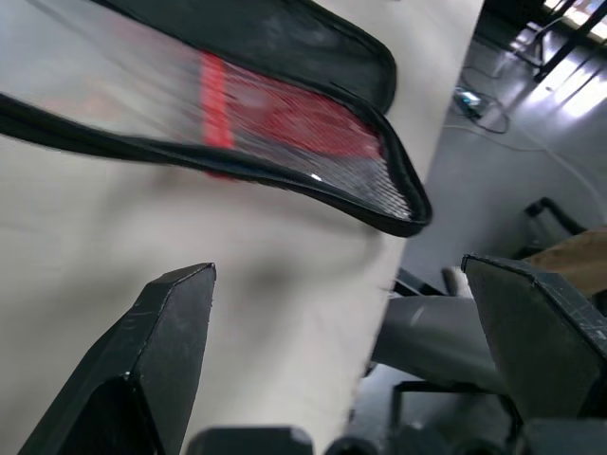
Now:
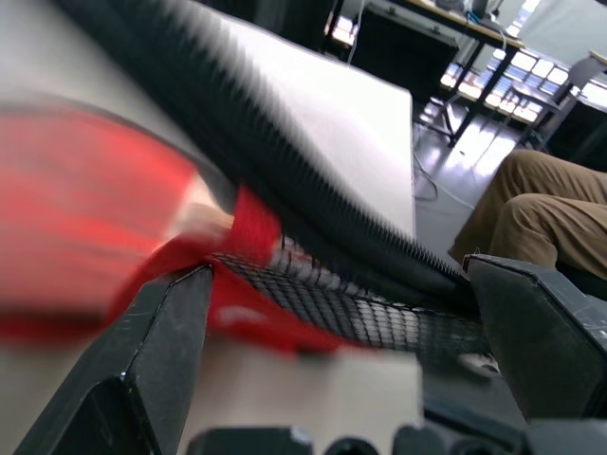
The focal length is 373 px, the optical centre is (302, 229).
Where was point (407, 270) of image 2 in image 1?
moved
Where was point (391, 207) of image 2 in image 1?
[446, 67]
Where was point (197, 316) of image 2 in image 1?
on the gripper
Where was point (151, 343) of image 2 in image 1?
on the gripper
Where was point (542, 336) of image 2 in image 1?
on the gripper
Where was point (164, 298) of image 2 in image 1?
on the gripper
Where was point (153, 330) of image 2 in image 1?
on the gripper
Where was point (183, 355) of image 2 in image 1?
on the gripper
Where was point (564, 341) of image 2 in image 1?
on the gripper
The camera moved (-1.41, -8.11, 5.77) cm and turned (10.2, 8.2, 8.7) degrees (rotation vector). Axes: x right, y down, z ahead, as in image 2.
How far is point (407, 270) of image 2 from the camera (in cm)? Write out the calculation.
Same point in image 1: it moved, so can't triangulate
Depth by eye: about 9.5 cm
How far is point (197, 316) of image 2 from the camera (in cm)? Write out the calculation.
Same point in image 1: it moves with the camera, so can't triangulate
Depth by eye: about 8.8 cm
